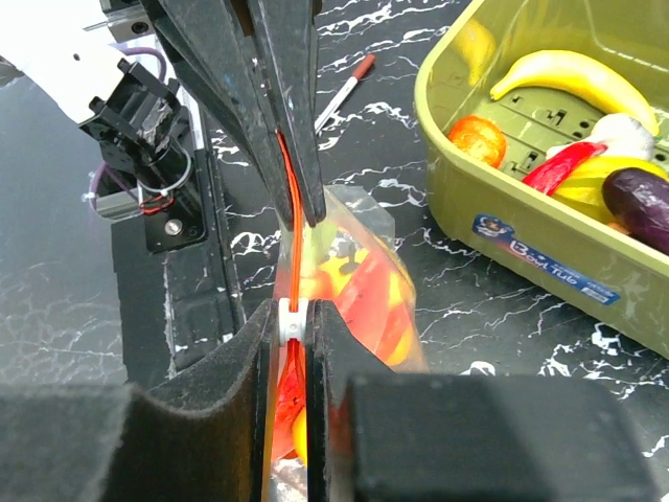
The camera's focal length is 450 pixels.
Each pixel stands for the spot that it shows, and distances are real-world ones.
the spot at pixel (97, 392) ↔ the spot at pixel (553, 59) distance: 0.542 meters.
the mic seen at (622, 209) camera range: Mic not visible.
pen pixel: (344, 87)
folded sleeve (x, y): Folded sleeve not found.
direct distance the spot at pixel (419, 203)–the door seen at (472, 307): Not in this picture.
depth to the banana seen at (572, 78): 0.470 meters.
